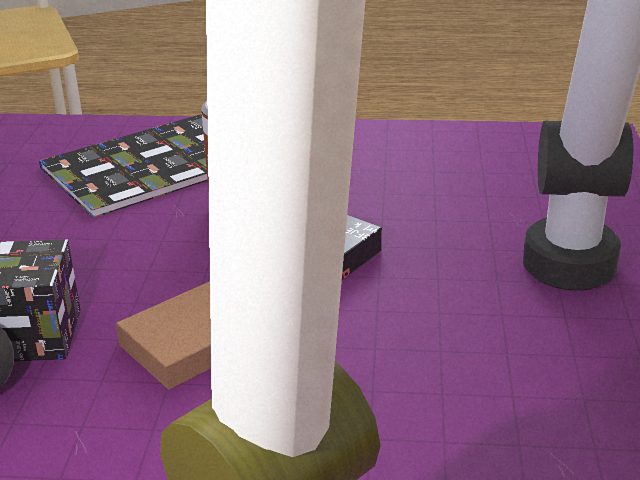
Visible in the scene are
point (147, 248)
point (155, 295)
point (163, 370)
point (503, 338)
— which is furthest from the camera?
point (147, 248)

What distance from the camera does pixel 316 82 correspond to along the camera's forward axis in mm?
321

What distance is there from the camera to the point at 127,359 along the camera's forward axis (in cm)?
81.0

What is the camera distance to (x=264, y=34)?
0.310 metres

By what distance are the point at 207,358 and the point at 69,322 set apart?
0.429 ft

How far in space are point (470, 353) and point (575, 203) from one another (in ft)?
0.553

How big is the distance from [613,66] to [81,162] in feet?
2.042

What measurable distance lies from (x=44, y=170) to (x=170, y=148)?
0.146 m

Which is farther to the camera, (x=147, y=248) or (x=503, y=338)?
(x=147, y=248)

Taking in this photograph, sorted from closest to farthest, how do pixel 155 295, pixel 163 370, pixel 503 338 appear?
pixel 163 370 < pixel 503 338 < pixel 155 295

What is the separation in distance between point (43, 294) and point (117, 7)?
342.5cm

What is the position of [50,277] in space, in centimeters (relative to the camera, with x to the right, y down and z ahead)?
(-21.8, 3.0, 78.2)

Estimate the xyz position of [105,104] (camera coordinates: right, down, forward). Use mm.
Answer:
(-698, -441, 3153)

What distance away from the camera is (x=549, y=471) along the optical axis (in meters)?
0.690

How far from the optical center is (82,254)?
955 mm

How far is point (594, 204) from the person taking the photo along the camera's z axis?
855 millimetres

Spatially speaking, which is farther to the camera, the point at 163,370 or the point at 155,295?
the point at 155,295

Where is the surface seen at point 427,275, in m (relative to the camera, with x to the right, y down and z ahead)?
(0.101, 0.033, 0.911)

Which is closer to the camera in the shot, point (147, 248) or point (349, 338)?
point (349, 338)

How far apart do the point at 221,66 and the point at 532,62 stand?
3.221 meters

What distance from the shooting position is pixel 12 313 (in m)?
0.785

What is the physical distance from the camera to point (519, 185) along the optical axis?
3.480 feet

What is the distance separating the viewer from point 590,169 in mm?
829
